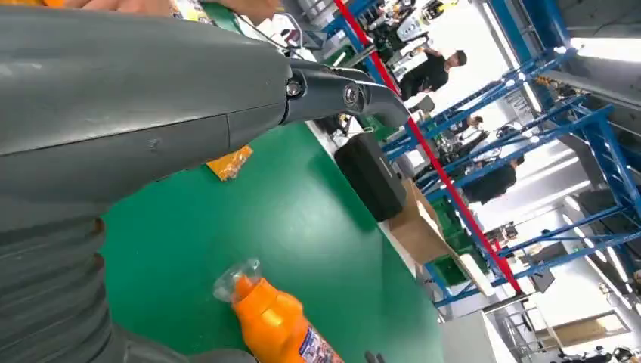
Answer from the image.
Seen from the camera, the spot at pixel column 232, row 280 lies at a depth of 37.9 cm.
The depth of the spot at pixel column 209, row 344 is 34.3 cm.
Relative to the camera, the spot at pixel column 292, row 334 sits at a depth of 36.4 cm.
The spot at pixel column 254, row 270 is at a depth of 39.5 cm.
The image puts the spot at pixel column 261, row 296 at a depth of 37.3 cm.
